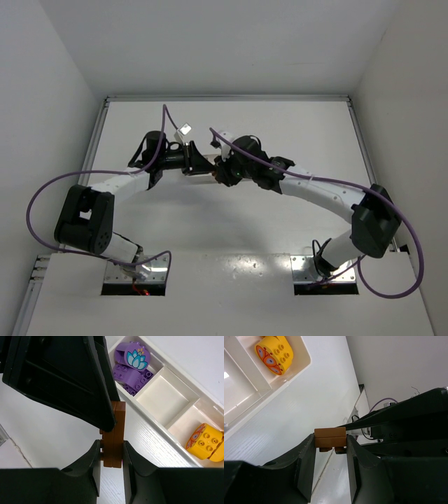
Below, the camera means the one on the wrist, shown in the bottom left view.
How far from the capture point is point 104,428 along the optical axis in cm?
12.2

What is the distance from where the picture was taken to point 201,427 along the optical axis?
0.26m

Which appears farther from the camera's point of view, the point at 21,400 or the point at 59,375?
the point at 21,400

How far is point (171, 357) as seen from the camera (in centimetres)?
29.5

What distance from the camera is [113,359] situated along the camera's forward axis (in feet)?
0.91

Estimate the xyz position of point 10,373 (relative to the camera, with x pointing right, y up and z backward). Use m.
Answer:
(-0.066, 0.031, -0.092)

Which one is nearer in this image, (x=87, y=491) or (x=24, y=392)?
(x=87, y=491)

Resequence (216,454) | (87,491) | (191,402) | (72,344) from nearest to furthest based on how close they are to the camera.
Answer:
(87,491), (72,344), (216,454), (191,402)

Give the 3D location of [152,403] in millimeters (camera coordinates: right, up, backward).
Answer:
(85, 35, -291)

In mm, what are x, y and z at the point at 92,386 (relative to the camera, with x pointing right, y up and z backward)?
(-15, 25, -105)

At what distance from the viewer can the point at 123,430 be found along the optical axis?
12.9 cm

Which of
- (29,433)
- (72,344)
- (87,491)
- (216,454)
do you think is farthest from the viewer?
(29,433)

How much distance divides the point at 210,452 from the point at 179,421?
3.08 inches

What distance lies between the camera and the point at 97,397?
109mm

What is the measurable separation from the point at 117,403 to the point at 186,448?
197 mm

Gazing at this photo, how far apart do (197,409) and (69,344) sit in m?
0.28

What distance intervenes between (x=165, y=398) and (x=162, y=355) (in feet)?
0.28

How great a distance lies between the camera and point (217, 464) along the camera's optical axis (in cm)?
24.4

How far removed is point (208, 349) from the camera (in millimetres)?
285

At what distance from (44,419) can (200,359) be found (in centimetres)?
36.6

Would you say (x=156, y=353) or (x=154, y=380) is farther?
(x=154, y=380)

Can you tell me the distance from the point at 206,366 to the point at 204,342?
0.161ft

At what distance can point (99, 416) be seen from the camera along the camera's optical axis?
11.7cm
